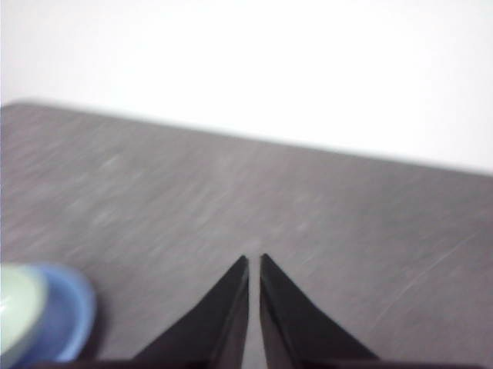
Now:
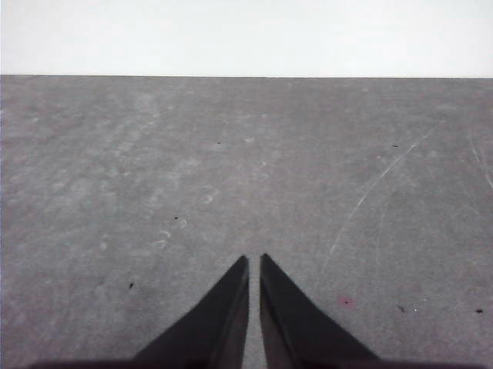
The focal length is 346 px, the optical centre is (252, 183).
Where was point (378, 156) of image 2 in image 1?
[413, 267]
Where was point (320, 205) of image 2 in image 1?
[355, 312]
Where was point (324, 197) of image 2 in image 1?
[359, 304]
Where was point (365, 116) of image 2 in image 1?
[411, 216]
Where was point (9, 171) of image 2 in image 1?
[124, 230]
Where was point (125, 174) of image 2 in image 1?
[207, 249]
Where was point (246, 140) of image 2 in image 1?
[303, 227]
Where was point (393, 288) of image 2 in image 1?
out of view
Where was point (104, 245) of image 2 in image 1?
hidden
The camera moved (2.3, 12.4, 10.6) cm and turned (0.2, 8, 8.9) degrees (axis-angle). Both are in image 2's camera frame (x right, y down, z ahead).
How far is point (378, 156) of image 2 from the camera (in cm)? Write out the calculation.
Same point in image 1: (413, 267)
Lens distortion: small
With the camera's turn undone = (413, 267) rotated by (-0.2, -8, -8.9) degrees = (368, 243)
Disparity in y = 243 − 156 = 87 px
Pixels from centre = 243 − 183 = 60 px
Depth = (focal length × move down − pixels from centre × move ahead) ÷ disparity = (346 × 12.4 − 60 × 10.6) ÷ 87 = (4290.4 − 636) ÷ 87 = 3654.4 ÷ 87 = 42.0 cm
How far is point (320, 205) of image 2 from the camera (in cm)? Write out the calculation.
Same point in image 1: (355, 312)
Lens distortion: small
With the camera's turn undone = (355, 312) rotated by (-0.2, -8, -8.9) degrees = (322, 296)
Disparity in y = 296 − 205 = 91 px
Pixels from centre = 296 − 183 = 113 px
Depth = (focal length × move down − pixels from centre × move ahead) ÷ disparity = (346 × 12.4 − 113 × 10.6) ÷ 91 = (4290.4 − 1197.8) ÷ 91 = 3092.6 ÷ 91 = 34.0 cm
